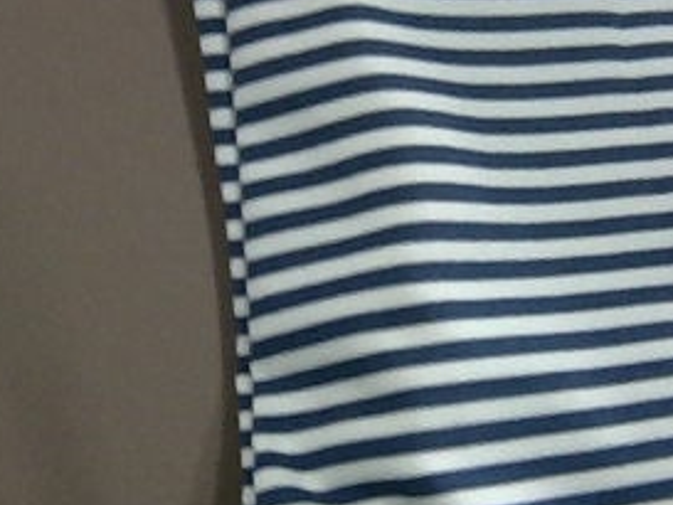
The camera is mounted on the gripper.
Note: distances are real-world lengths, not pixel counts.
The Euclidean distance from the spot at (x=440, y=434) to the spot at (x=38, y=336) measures 6.9 centimetres.
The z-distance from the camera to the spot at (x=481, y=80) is 21.8 centimetres.
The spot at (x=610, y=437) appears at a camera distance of 21.0 centimetres.
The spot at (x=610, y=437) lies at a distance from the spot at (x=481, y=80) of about 6.9 centimetres.
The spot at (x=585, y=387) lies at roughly 21.0 centimetres from the camera.
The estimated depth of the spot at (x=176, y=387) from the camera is 19.0 centimetres.
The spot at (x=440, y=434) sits 19.6 centimetres from the camera.
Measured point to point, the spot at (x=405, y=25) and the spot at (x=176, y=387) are 7.8 centimetres apart.
